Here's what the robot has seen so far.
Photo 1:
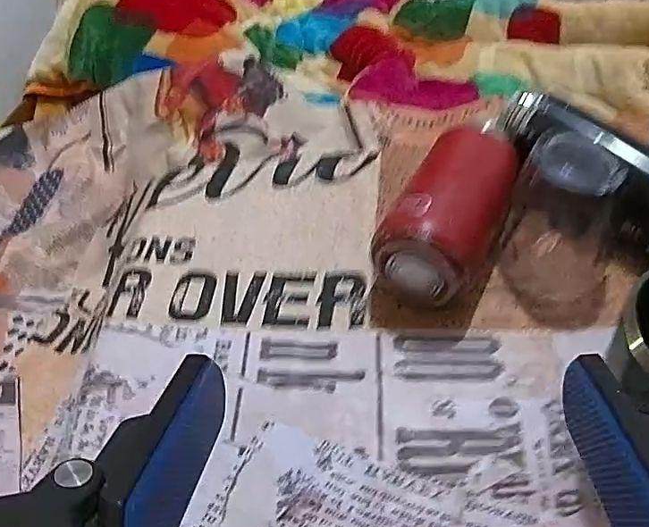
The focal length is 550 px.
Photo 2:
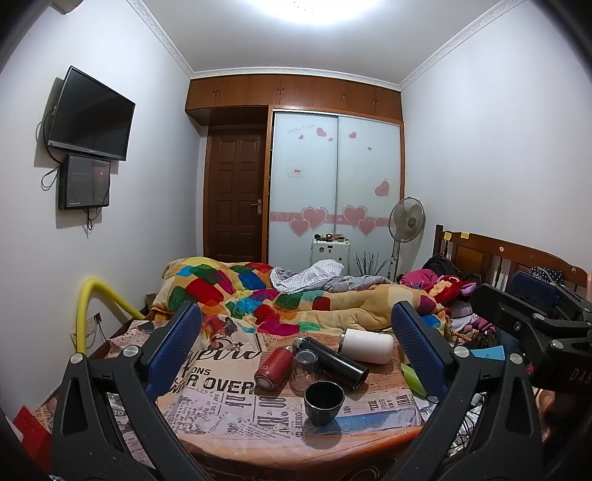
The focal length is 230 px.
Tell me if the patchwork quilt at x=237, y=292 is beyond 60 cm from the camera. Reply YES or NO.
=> YES.
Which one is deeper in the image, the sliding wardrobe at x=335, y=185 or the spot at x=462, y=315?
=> The sliding wardrobe at x=335, y=185.
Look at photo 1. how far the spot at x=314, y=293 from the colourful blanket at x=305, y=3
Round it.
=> 71 cm.
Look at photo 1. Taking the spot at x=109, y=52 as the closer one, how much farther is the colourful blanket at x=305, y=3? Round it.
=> 19 cm.
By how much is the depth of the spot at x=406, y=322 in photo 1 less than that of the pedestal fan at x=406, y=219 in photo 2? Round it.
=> 160 cm.
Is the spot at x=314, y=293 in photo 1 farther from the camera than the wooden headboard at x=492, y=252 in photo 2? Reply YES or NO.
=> NO.
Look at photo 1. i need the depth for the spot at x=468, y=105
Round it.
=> 58 cm.
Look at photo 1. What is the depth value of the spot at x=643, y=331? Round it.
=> 21 cm.
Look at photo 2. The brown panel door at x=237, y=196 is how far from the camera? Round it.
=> 294 cm.
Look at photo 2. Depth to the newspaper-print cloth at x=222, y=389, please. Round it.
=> 42 cm.
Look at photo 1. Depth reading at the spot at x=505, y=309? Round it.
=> 31 cm.
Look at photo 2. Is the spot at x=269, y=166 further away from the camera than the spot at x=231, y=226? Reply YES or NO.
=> NO.
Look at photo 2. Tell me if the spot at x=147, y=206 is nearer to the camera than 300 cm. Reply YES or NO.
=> YES.
